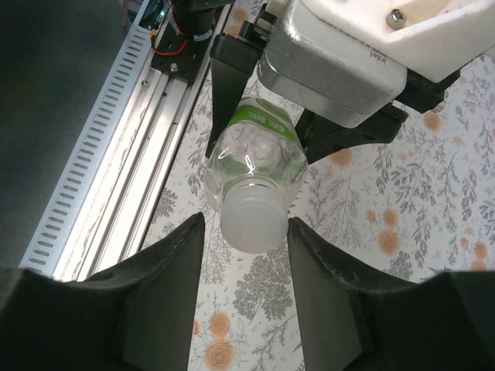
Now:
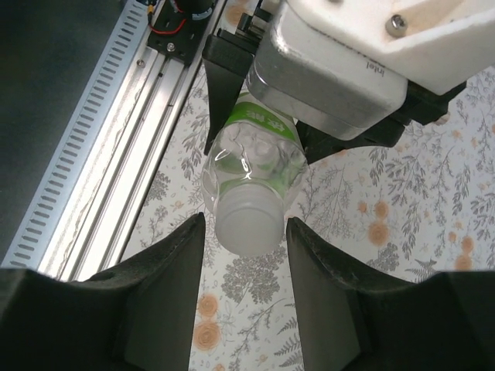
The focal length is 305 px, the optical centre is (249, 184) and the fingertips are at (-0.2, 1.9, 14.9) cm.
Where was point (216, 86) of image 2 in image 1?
[221, 85]
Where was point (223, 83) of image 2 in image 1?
[228, 81]
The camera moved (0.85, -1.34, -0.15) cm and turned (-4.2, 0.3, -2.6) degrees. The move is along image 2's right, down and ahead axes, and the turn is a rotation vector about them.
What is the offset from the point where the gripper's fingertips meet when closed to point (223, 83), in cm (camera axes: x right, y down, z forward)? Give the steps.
Match in image 1: (228, 81)
Lens distortion: small
Without the rotation = (228, 81) rotated by (4.2, -0.3, 2.6) degrees = (231, 54)
Parallax in y = 54 - 83 = -29 px
Pixels from centre = 54 - 184 = -130 px
Depth = (focal length * move down - pixels from centre * move ahead) / parallax = (305 * (-1.34) - (-130) * (-0.15)) / (-29) = (-408.7 - 19.5) / (-29) = -428.2 / (-29) = 14.8 cm
Right of the camera = (x - centre x) * depth / focal length = (223 - 249) * 14.8 / 305 = -1.3 cm
Down from the camera = (y - centre y) * depth / focal length = (83 - 184) * 14.8 / 305 = -4.9 cm
Offset = (right, down, depth) - fingertips = (-1.3, -4.9, 14.8) - (-0.2, 1.9, 14.9) = (-1.1, -6.8, -0.1) cm
Would the fingertips close on that exact spot? no
